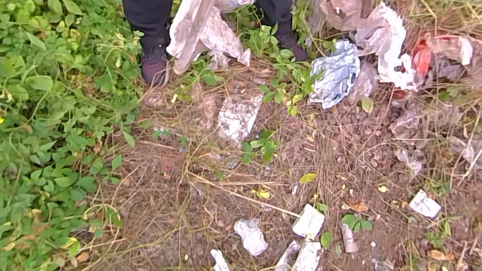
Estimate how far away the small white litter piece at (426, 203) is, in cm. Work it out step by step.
Endpoints: (413, 197), (436, 215)
True size: about 9.9 cm
Size in pixels = sqrt((436 - 413)^2 + (215 - 197)^2) = 29 px
Focal length: about 260 px
Distance = focal length * true size / size in pixels = 260 * 9.9 / 29 = 88.8 cm
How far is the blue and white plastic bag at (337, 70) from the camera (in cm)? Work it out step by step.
Endpoints: (347, 39), (316, 102)
True size: about 22.9 cm
Size in pixels = sqrt((347 - 316)^2 + (102 - 39)^2) = 70 px
Distance = focal length * true size / size in pixels = 260 * 22.9 / 70 = 85.1 cm
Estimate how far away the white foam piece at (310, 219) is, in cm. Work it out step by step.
Endpoints: (316, 209), (299, 235)
True size: about 10.5 cm
Size in pixels = sqrt((316 - 299)^2 + (235 - 209)^2) = 31 px
Distance = focal length * true size / size in pixels = 260 * 10.5 / 31 = 88.1 cm
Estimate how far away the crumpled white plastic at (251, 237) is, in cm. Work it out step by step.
Endpoints: (241, 219), (259, 254)
True size: about 13.2 cm
Size in pixels = sqrt((259 - 241)^2 + (254 - 219)^2) = 39 px
Distance = focal length * true size / size in pixels = 260 * 13.2 / 39 = 88.0 cm
